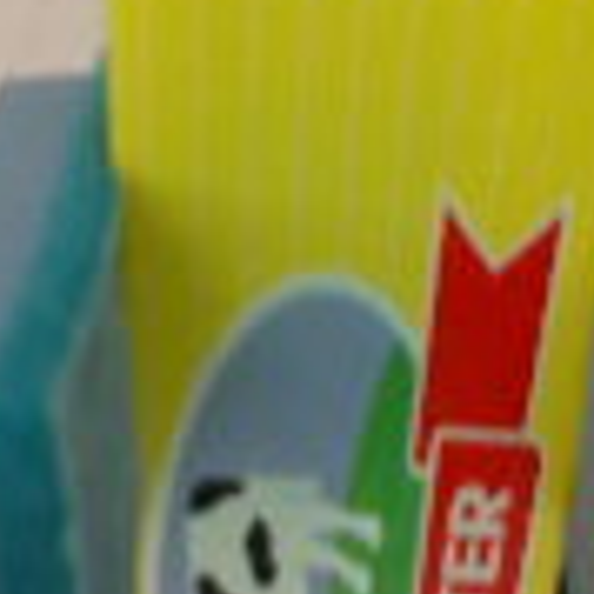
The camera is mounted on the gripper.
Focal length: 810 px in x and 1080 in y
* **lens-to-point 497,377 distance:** 68 mm
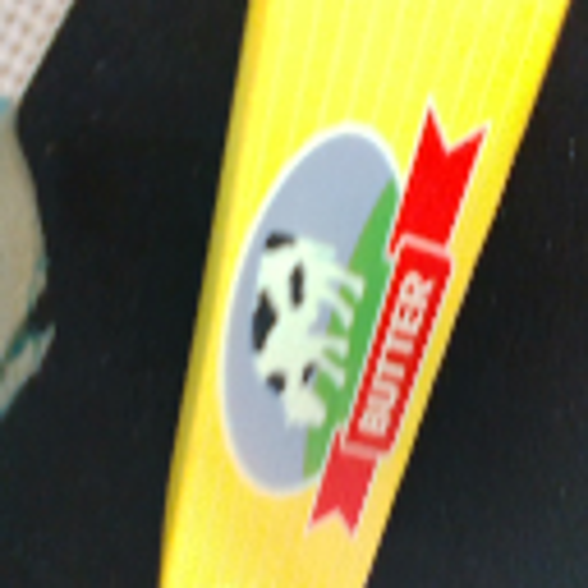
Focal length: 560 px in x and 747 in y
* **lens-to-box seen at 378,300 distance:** 73 mm
